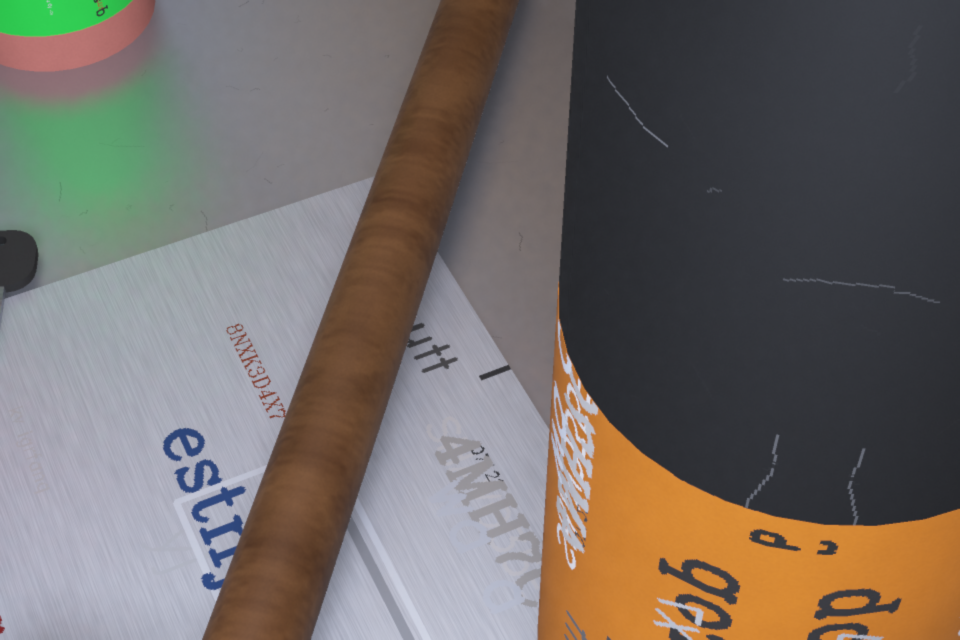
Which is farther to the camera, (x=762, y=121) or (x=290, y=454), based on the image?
(x=290, y=454)

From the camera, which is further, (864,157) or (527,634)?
(527,634)

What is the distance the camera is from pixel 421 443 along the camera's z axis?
0.454 meters

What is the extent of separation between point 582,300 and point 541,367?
21.4 centimetres

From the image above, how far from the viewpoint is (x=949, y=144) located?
19.3 cm

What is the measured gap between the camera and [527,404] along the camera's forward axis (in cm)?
46.2

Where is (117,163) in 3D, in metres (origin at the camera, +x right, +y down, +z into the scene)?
(-0.114, -0.049, 0.524)

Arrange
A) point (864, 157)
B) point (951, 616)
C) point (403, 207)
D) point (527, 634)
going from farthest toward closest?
1. point (403, 207)
2. point (527, 634)
3. point (951, 616)
4. point (864, 157)

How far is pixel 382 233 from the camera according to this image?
1.539 feet

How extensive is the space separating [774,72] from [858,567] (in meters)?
0.098

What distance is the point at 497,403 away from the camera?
0.462 metres

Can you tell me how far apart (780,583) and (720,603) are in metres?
0.014

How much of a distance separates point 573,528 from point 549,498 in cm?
1.8

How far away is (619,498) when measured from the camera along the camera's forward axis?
27.6 cm

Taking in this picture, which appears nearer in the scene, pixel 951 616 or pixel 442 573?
pixel 951 616

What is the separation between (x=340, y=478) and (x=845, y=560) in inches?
7.24

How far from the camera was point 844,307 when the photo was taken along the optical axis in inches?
8.51

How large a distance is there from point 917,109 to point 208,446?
0.294m

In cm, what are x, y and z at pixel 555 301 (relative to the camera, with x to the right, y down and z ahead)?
(2.2, -0.5, 48.8)

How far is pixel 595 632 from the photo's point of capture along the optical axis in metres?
0.313

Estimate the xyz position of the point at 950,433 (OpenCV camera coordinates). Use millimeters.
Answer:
(67, 16, 237)

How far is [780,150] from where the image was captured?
0.658 feet

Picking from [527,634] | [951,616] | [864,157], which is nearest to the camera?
[864,157]
